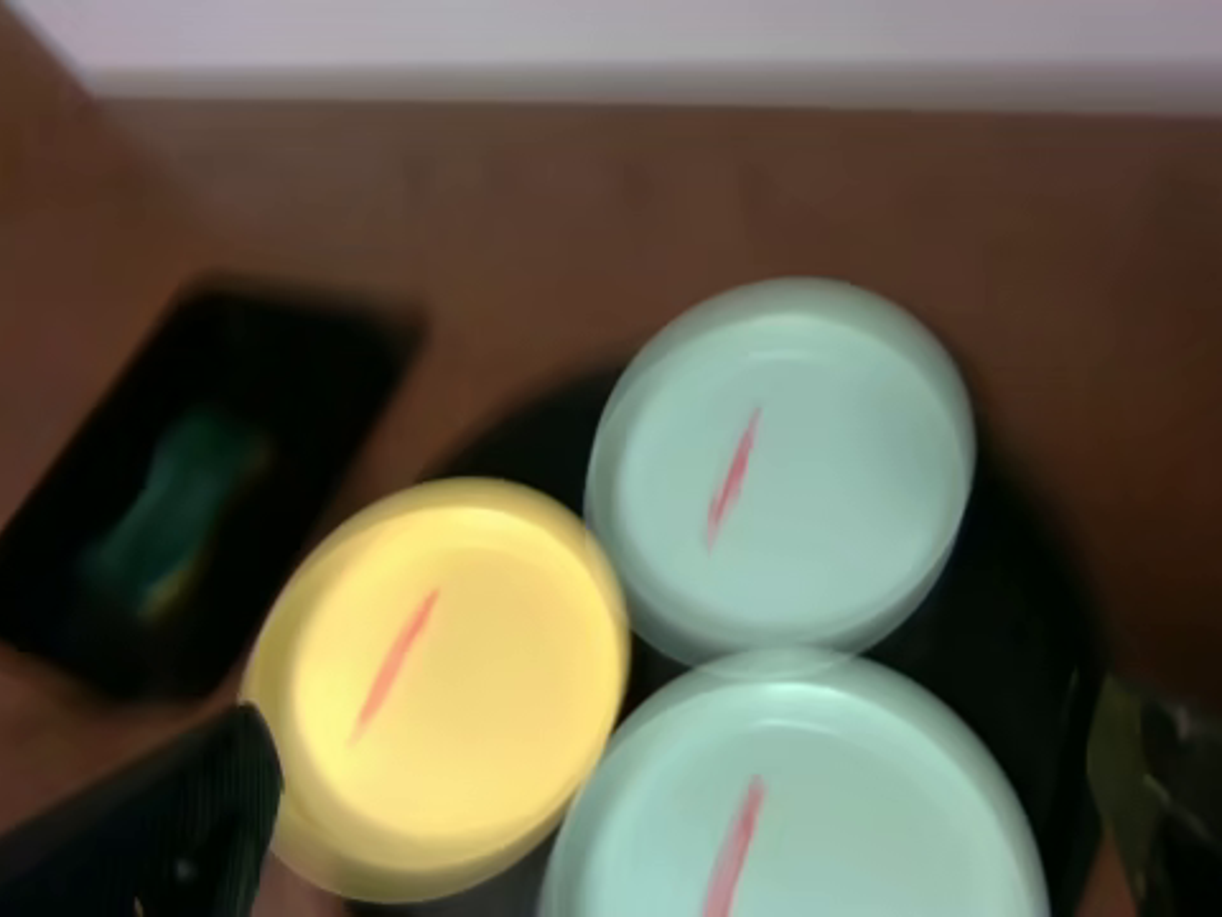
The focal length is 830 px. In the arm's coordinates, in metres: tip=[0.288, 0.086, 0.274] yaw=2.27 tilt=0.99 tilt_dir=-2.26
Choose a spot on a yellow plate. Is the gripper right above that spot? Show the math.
Yellow plate: pixel (451, 676)
Where the gripper would land: (849, 896)
Gap right in the image ≈ -0.183 m
Gap up in the image ≈ 0.098 m
Image right, in the arm's axes = (cos(yaw), sin(yaw)) = (cos(2.27), sin(2.27)) = (-0.644, 0.765)
Image up, in the arm's axes = (-sin(yaw), cos(yaw)) = (-0.765, -0.644)
Move = gap right × image right + gap up × image up = -0.183 × (-0.644, 0.765) + 0.098 × (-0.765, -0.644) = (0.043, -0.203) m
New position = tip + move = (0.288, 0.086) + (0.043, -0.203) = (0.331, -0.117) m
Distance to move = √(0.043² + (-0.203)²) = 0.208 m
Lined up (within 0.02 m)? 0.208 ≥ 0.02, so no
